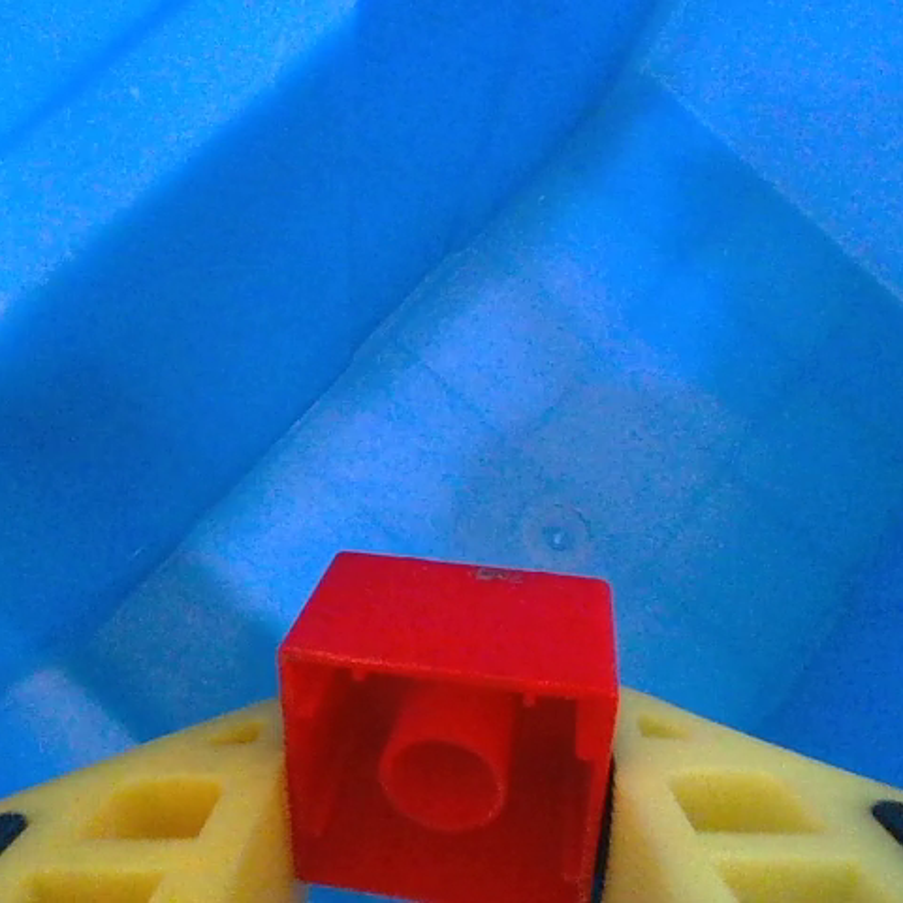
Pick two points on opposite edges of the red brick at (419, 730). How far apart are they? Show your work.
Real span ~ 3.1 cm
Edges: (282, 716), (611, 751)
Span in the image = sqrt((611 - 282)**2 + (751 - 716)**2) = 331 px
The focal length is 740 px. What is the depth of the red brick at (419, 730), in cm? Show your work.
Distance from the camera = focal length * real span / span in the image = 740 * 3.1 / 331 = 6.9 cm
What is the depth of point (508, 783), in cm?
7.5
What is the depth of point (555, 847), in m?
0.073
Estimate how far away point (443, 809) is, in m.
0.072
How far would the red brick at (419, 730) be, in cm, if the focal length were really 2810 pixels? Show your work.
Distance from the camera = focal length * real span / span in the image = 2810 * 3.1 / 331 = 26.3 cm
